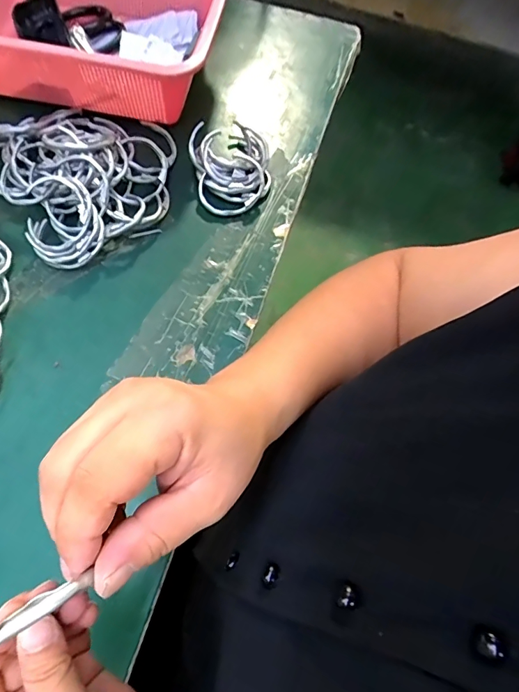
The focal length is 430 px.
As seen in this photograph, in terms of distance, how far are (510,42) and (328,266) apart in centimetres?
121.5

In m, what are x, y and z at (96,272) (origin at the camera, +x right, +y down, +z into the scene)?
(-0.155, -0.068, 0.400)

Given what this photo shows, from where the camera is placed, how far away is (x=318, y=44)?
1.902 feet

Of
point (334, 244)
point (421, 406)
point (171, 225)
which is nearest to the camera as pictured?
point (421, 406)

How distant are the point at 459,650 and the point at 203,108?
543mm

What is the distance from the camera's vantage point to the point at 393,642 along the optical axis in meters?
0.153

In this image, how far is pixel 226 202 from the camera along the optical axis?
451mm

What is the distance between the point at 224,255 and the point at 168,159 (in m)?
0.126

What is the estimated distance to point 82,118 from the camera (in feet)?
1.515

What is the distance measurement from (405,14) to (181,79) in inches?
72.03

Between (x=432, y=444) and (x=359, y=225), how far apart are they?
1440 mm

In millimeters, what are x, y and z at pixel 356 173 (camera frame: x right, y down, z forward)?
(307, -559, 1525)

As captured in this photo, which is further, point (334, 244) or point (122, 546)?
point (334, 244)

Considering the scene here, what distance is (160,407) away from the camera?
157 millimetres

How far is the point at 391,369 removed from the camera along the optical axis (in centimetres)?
24.0

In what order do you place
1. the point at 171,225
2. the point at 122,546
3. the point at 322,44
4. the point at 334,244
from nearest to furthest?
the point at 122,546 < the point at 171,225 < the point at 322,44 < the point at 334,244

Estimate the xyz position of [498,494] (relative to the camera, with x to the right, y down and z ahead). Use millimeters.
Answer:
(89, 57, 168)

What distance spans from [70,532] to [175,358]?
0.238 metres

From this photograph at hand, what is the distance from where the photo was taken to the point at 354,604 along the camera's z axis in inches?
6.51

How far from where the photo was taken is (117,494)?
0.144 m

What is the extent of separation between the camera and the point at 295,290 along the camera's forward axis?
1238 mm

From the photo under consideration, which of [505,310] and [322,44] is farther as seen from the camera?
[322,44]
